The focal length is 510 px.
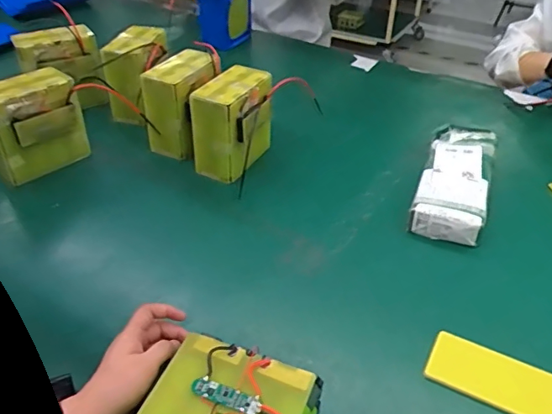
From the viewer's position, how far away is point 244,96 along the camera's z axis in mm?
786

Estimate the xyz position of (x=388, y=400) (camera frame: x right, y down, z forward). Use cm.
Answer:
(12.1, 20.8, 54.3)

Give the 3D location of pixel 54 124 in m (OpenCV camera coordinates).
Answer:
(-0.338, -0.125, 0.777)

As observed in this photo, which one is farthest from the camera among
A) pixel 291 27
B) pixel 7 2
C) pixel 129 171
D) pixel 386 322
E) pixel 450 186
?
pixel 291 27

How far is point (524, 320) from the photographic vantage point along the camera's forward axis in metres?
0.64

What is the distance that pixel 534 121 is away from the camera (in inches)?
41.13

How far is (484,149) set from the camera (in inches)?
33.71

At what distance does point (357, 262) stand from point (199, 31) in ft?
2.64

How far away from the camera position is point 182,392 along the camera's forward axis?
450 millimetres

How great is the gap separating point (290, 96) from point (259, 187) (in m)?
0.38

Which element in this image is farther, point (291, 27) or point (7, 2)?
point (291, 27)

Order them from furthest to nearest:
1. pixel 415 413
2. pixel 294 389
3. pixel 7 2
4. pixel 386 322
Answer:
pixel 7 2 > pixel 386 322 > pixel 415 413 > pixel 294 389

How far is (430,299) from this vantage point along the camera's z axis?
69.3 centimetres

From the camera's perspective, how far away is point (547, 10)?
1164mm

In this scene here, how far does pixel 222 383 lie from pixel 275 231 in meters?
0.33

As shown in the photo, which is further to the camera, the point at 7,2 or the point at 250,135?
the point at 7,2

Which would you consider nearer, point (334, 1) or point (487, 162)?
point (487, 162)

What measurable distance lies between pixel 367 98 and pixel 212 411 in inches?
35.35

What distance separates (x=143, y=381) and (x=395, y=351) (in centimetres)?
30.6

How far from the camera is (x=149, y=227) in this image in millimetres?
812

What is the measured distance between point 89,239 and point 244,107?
32.0 centimetres

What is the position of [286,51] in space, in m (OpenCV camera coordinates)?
(0.026, -0.394, 1.300)

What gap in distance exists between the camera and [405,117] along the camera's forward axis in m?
1.04
